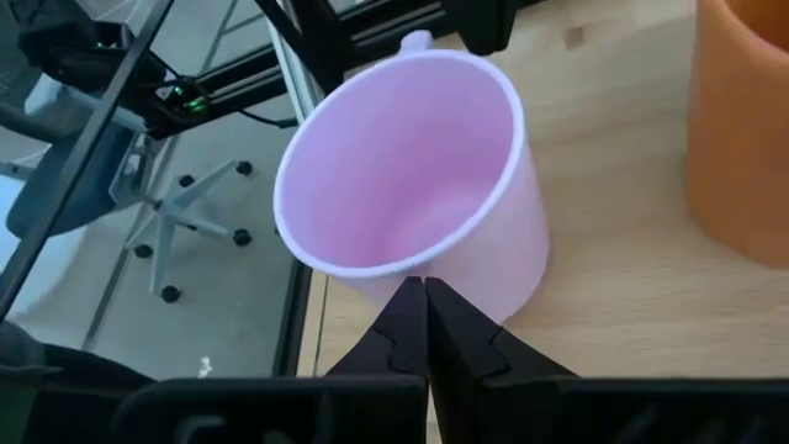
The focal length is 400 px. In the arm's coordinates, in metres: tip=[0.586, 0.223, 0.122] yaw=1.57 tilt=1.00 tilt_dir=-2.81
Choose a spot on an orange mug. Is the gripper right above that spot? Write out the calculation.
Orange mug: at (737, 125)
Going straight down, the gripper lands at: (499, 358)
Gap right in the picture ≈ 0.084 m
Gap up in the picture ≈ 0.034 m
Picture right, in the arm's axes = (cos(yaw), sin(yaw)) = (cos(1.57), sin(1.57)) = (0.001, 1.000)
Picture up, in the arm's axes = (-sin(yaw), cos(yaw)) = (-1.000, 0.001)
Move = gap right * picture right + gap up * picture up = 0.084 * (0.001, 1.000) + 0.034 * (-1.000, 0.001) = (-0.034, 0.084) m
New position = tip + move = (0.586, 0.223) + (-0.034, 0.084) = (0.552, 0.307) m
Distance to move = sqrt((-0.034)^2 + 0.084^2) = 0.091 m
Lined up (within 0.02 m)? 0.091 >= 0.02, so no
